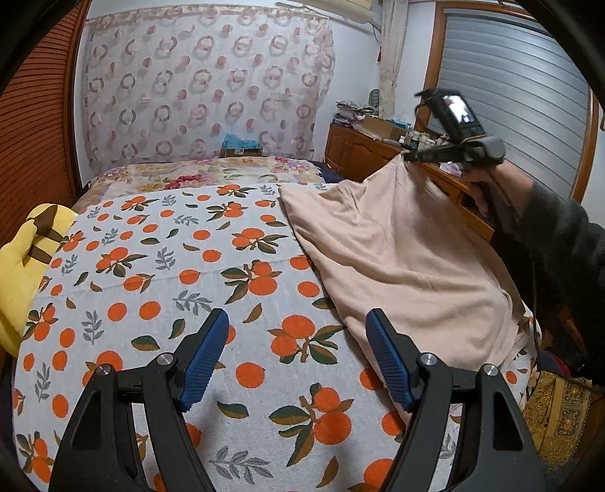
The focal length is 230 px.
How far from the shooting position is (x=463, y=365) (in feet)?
0.475

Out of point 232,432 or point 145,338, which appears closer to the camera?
point 232,432

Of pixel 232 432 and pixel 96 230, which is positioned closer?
pixel 232 432

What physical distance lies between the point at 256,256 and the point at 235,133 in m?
1.990

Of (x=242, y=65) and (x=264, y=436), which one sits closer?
(x=264, y=436)

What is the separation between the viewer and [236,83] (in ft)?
5.109

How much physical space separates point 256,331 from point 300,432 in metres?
0.086

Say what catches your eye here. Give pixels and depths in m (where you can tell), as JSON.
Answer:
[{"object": "floral quilt", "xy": [211, 173], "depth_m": 1.117}, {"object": "yellow plush toy", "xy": [30, 261]}, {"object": "garment", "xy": [397, 264], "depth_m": 0.257}, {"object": "wooden cabinet", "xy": [359, 151], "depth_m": 1.831}, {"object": "dark sleeve", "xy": [560, 226]}, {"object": "bedspread", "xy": [159, 272], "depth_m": 0.202}]

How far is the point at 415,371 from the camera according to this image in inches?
2.63

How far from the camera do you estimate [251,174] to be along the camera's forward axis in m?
1.170

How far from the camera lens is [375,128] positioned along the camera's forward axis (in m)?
1.665

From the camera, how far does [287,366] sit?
0.518ft

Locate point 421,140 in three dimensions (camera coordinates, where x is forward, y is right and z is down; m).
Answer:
(1.537, 1.014, -0.922)

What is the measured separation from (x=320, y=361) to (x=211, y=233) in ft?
0.612

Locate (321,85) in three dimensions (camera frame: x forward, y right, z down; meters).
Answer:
(1.803, 0.238, -1.609)

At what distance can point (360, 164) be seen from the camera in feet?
6.069

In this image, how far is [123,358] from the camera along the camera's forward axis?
0.127m

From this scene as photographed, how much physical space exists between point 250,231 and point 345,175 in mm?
2001
